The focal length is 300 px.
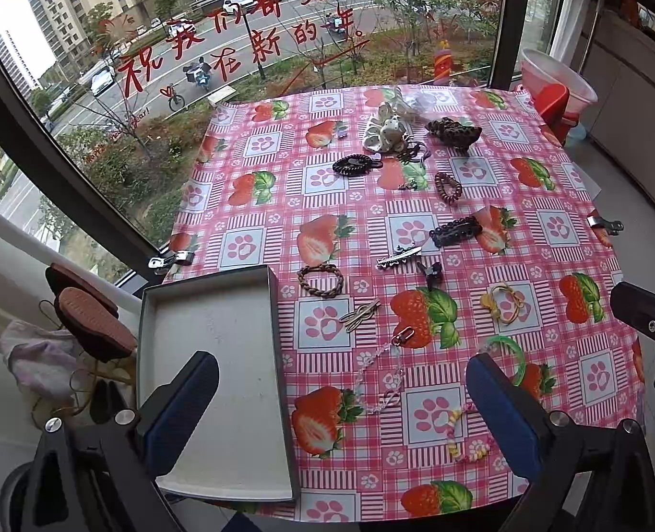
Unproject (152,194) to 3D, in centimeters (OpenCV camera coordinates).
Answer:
(-53.3, -21.7, 77.1)

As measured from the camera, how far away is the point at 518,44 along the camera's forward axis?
2.895ft

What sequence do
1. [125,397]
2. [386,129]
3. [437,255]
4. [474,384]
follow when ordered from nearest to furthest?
[474,384] < [437,255] < [386,129] < [125,397]

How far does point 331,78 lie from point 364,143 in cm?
46.4

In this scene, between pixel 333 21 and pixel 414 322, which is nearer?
pixel 414 322

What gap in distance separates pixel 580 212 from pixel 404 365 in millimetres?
423

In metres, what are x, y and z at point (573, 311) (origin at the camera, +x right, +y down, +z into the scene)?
(0.348, 0.064, 0.310)

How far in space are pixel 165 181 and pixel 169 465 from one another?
88.2 cm

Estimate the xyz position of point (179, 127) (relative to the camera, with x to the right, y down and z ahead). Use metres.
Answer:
(-0.399, -0.369, 0.660)

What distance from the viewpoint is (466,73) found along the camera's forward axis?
1.002 metres

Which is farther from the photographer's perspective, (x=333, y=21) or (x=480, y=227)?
(x=333, y=21)

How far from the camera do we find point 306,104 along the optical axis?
601mm

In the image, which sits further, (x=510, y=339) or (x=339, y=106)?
(x=339, y=106)

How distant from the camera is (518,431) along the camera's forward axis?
0.065m

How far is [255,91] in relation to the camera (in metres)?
0.699

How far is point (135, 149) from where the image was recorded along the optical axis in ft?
2.055

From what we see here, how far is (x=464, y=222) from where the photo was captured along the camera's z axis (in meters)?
0.394

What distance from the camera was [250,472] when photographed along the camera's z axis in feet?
0.941

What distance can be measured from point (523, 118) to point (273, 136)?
555 millimetres

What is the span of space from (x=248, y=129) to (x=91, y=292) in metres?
0.549

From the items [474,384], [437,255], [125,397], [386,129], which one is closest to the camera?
[474,384]

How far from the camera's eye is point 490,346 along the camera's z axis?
318mm

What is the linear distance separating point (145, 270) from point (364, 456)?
89.2cm
